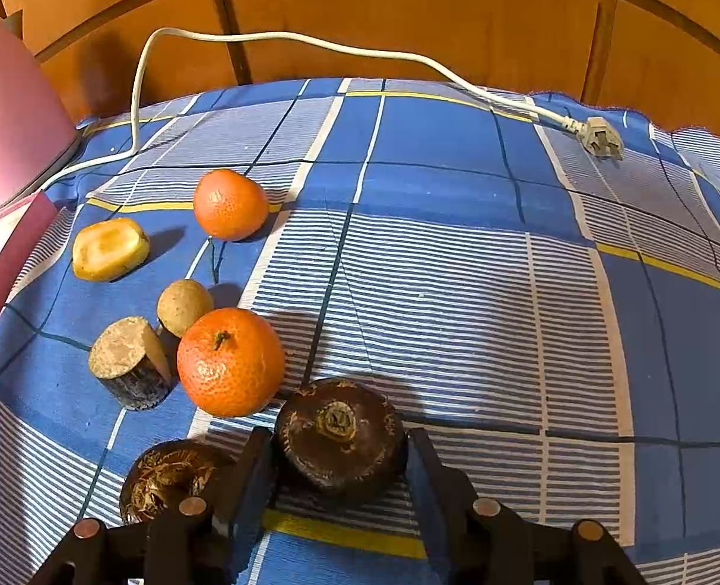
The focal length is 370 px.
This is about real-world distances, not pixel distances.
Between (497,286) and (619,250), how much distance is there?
90 mm

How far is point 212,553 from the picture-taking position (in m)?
0.056

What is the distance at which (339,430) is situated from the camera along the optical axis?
0.337 feet

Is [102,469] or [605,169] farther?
[605,169]

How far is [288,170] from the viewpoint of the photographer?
0.224m

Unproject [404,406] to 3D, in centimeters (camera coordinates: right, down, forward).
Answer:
(1.6, 4.1, 12.7)

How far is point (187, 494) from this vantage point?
0.087 m

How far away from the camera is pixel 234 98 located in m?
0.318

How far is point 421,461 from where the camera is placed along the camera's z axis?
9.2 centimetres

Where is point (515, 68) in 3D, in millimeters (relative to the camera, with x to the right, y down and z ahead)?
(160, -234, 299)

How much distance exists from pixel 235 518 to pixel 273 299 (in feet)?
0.349

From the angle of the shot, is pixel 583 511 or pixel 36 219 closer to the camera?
pixel 583 511

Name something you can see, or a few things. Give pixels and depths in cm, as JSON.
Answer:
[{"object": "dark brown round fruit", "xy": [341, 436], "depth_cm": 10.2}, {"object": "blue checked tablecloth", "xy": [525, 282], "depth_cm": 16.0}, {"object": "smaller mandarin", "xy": [231, 205], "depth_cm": 16.6}, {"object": "plug", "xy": [599, 137], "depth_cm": 22.7}, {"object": "small tan fruit", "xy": [184, 307], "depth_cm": 13.9}, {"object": "large mandarin", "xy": [231, 362], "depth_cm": 10.8}]

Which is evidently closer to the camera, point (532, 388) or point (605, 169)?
point (532, 388)

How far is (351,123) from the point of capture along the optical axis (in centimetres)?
25.8

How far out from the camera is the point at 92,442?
4.60 inches

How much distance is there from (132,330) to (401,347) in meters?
0.110

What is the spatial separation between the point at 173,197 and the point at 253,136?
3.28 inches
